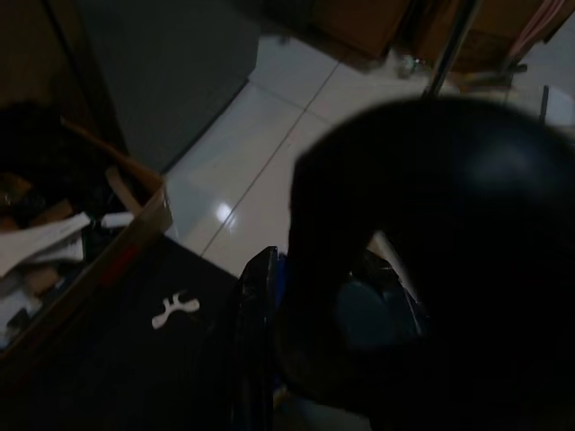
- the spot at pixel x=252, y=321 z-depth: 0.07 metres
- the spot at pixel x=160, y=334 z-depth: 0.74 metres
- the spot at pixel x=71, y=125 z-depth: 0.71 metres
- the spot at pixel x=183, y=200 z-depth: 0.88 metres
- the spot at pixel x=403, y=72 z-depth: 1.21 metres
